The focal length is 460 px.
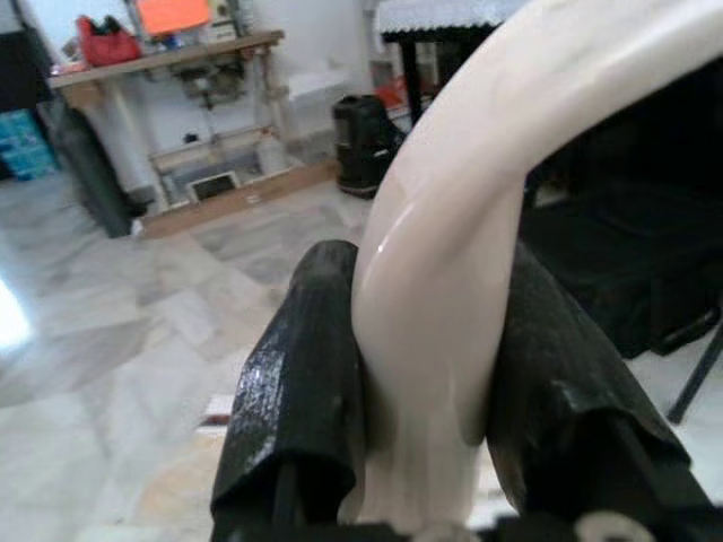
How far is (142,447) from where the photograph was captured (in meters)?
0.99

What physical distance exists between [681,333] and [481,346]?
3.800 ft

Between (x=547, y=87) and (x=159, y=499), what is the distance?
3.449ft

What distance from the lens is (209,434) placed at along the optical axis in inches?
38.28

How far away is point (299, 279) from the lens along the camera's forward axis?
78 millimetres

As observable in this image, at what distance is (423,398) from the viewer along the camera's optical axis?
6.4 cm

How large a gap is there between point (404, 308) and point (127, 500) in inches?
42.20

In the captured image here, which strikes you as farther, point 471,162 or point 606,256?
point 606,256

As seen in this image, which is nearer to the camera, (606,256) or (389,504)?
(389,504)

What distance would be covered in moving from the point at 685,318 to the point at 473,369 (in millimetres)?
1144

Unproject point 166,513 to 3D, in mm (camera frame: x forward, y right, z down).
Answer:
(866, -378, 485)

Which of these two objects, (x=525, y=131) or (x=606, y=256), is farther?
(x=606, y=256)

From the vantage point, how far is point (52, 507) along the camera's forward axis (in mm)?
908

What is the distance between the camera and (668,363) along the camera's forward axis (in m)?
0.97

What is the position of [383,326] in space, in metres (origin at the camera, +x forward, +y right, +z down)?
(0.061, 0.003, 0.009)

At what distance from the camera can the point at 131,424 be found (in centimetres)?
105.4

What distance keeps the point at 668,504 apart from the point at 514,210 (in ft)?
0.14

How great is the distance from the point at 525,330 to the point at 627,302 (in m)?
0.97

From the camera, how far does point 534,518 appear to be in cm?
6.7

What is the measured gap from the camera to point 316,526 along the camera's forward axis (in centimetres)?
6.5

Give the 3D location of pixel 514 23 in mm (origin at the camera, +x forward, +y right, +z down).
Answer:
(71, 23, -37)
